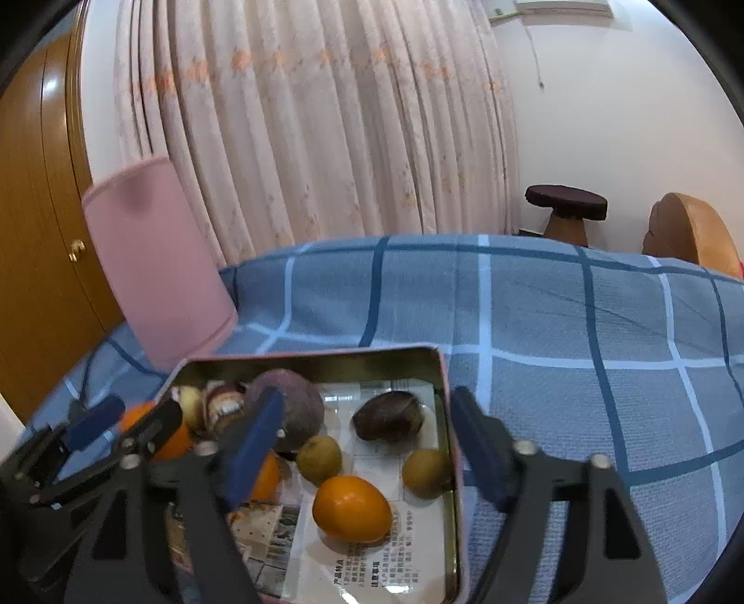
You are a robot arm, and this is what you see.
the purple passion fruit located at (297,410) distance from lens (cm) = 15.6
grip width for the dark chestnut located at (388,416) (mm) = 40
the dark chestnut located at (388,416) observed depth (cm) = 15.2
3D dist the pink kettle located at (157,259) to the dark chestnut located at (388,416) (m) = 0.258
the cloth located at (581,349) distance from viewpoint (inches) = 7.5
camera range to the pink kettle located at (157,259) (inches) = 8.9
